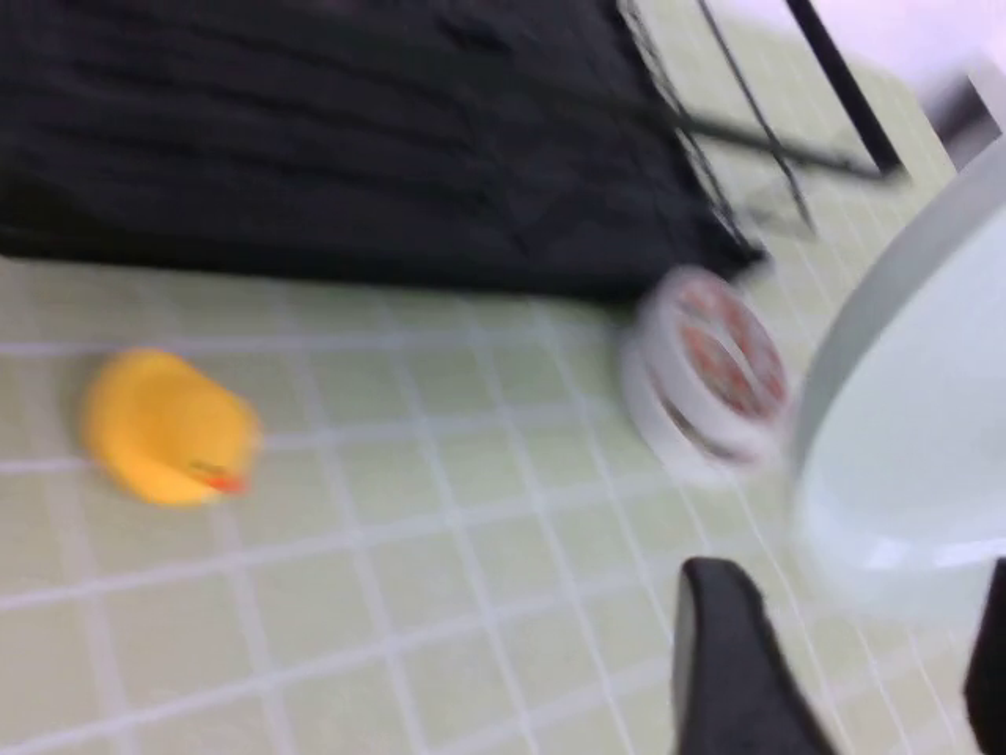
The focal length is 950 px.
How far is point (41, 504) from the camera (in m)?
0.294
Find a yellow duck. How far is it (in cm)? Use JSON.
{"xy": [167, 428], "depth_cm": 29.8}
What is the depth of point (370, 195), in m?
0.422
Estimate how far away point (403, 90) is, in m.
0.490
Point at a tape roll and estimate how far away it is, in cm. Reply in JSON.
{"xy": [708, 365], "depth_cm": 51.0}
